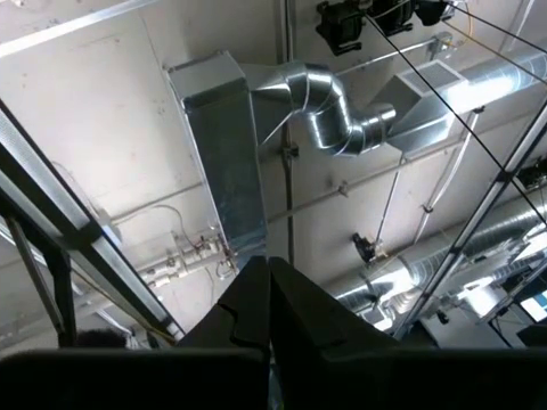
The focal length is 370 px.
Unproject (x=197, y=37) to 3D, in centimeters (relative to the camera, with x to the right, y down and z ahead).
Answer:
(-34.2, -75.6, 163.7)

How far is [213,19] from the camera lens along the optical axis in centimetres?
162.6

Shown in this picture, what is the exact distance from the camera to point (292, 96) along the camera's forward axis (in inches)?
66.15

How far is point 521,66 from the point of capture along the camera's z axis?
7.082 feet

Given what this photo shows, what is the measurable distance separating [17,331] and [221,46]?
215.3 cm

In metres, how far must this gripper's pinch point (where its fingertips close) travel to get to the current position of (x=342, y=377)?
0.059

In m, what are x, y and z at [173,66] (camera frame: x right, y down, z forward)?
(-0.461, -0.639, 1.671)

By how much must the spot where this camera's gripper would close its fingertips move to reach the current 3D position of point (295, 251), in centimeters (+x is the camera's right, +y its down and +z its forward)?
(14.8, 30.1, 249.1)

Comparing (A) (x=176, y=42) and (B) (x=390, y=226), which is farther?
(B) (x=390, y=226)

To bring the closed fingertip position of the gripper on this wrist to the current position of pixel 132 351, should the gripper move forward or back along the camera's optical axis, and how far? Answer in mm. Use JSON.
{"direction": "back", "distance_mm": 75}

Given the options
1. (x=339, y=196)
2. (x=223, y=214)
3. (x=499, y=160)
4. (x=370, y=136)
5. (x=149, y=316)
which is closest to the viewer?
(x=149, y=316)

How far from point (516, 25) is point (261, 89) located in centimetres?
168.1

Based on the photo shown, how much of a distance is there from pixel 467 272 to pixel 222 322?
3398 mm

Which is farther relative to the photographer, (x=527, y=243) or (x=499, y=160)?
(x=527, y=243)

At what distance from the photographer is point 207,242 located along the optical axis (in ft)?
7.451

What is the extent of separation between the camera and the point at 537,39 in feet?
7.845

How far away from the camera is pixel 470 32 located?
87.19 inches

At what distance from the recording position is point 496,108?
95.88 inches

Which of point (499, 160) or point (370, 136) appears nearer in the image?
point (370, 136)

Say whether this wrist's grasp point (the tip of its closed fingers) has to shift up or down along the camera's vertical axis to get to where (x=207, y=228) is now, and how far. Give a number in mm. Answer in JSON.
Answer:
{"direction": "down", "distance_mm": 127}

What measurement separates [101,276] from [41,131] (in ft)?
2.451

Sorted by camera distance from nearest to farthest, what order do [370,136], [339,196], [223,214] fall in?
1. [370,136]
2. [223,214]
3. [339,196]

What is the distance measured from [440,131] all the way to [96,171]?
172.4 cm

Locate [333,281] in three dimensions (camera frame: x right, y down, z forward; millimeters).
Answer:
(459, 601, 2953)

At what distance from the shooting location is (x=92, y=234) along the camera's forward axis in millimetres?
1277

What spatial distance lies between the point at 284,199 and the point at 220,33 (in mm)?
1020

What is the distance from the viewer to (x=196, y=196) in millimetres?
2123
